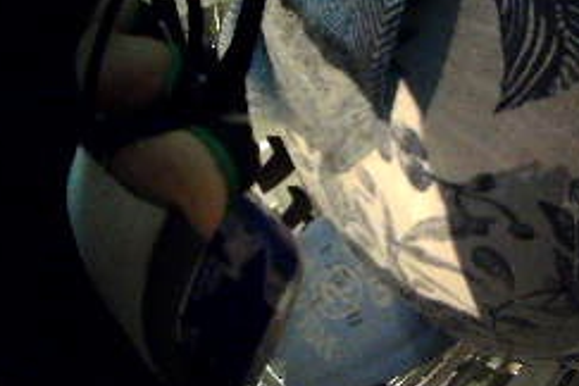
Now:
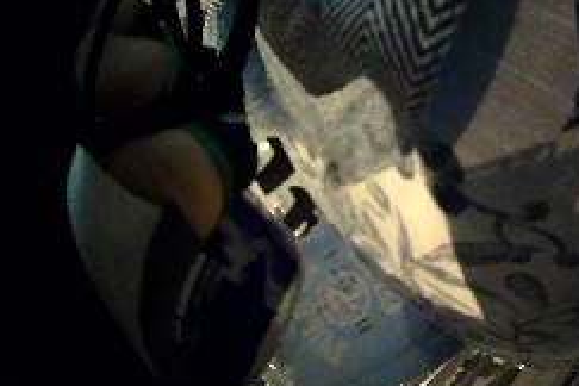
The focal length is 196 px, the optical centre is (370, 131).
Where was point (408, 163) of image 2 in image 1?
[387, 147]
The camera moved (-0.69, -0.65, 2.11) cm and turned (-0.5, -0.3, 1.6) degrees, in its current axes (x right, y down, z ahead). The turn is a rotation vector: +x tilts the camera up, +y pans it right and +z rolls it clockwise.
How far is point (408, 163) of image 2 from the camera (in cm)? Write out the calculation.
Same point in image 1: (387, 147)
Lens distortion: small
With the camera's turn undone = (387, 147) rotated by (0.5, 0.3, -1.6) degrees = (388, 145)
Parallax in x = 388 - 408 = -20 px
Pixels from centre = 388 - 370 = 18 px
Depth = (focal length × move right - pixels from centre × move ahead) / parallax = (196 × (-0.69) - 18 × 2.11) / (-20) = (-135.24 - 37.98) / (-20) = -173.22 / (-20) = 8.7 cm
